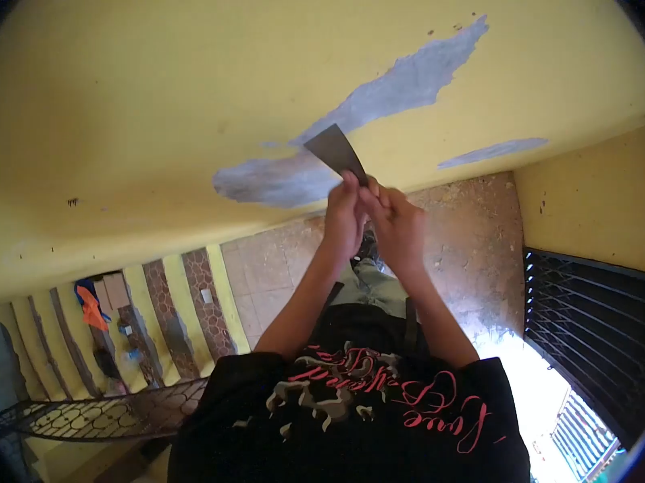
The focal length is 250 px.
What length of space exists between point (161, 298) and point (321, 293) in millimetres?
1922

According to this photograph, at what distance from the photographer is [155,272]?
5.506 ft

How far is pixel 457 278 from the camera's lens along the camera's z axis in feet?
5.671

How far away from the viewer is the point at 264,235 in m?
1.976

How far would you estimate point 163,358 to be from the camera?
1.636 metres

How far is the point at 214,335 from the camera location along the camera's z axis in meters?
1.865

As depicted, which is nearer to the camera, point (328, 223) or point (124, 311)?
point (328, 223)

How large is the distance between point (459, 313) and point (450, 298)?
15.4 centimetres

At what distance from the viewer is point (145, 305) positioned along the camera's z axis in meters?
1.593

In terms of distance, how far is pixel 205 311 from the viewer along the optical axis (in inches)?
74.45

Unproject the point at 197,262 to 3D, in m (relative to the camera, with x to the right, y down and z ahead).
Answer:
(-1.033, 0.176, 1.860)

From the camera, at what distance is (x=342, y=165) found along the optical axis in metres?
0.297

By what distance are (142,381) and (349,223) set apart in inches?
93.30

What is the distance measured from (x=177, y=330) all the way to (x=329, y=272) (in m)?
1.949

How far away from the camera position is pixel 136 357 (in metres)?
1.490

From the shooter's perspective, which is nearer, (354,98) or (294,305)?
(354,98)

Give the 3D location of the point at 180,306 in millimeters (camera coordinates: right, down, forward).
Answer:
(-1135, 533, 1707)

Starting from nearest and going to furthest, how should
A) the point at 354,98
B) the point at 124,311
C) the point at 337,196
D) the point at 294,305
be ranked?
the point at 354,98 → the point at 337,196 → the point at 294,305 → the point at 124,311

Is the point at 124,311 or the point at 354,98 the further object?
the point at 124,311

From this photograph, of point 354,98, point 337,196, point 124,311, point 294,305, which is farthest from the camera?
point 124,311

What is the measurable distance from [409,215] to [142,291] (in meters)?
2.075

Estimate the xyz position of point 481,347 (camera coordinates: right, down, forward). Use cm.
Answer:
(144.4, 96.3, 174.5)

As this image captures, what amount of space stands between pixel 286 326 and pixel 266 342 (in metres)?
0.049
